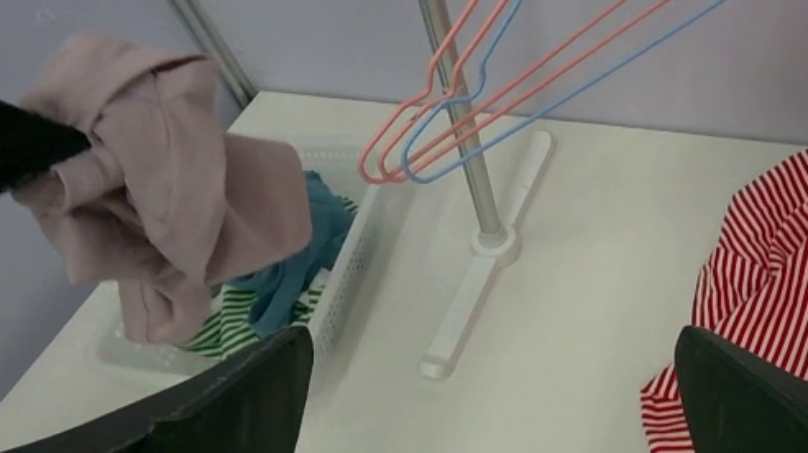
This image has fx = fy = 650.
How far left/right must the TCP travel to sit in line with the mauve garment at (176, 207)?
(A) left 218mm (B) right 218mm
A
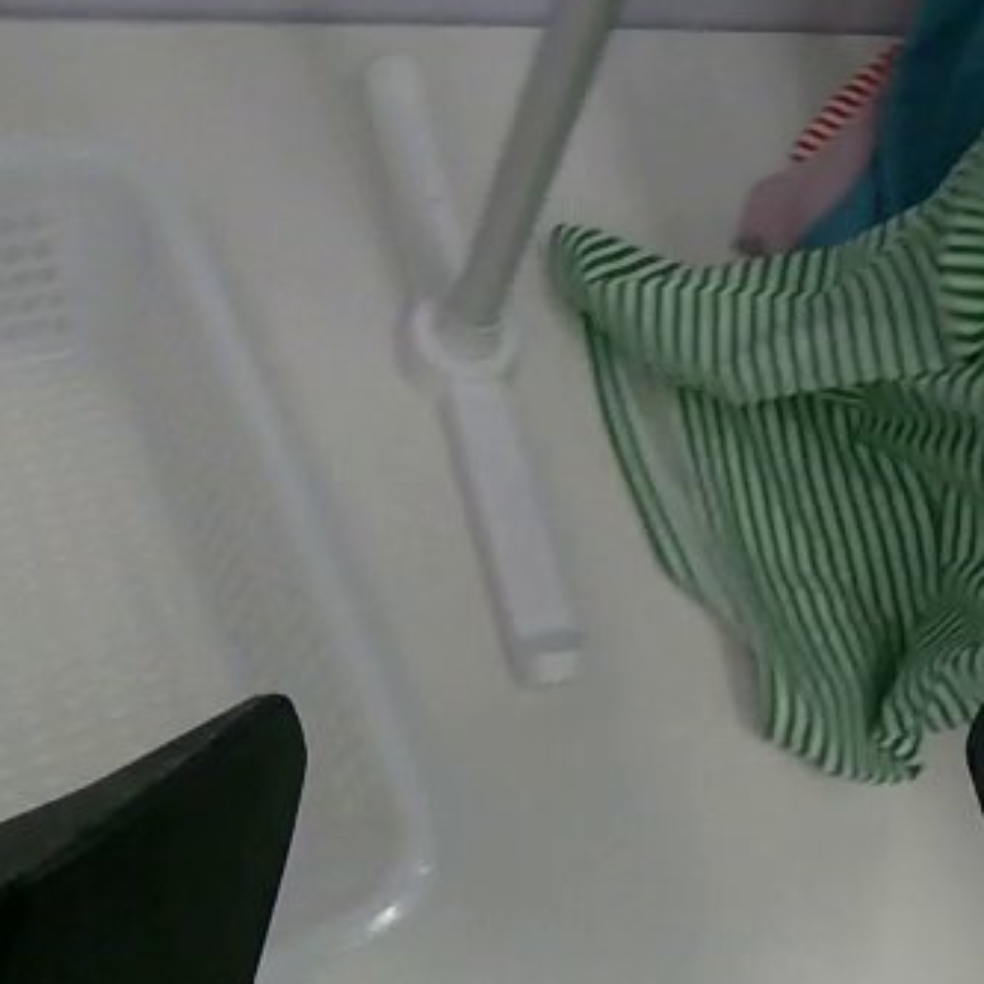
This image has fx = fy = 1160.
How far left/right must the TCP travel to sit in line with the white basket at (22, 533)?
(A) left 275mm (B) right 275mm
A
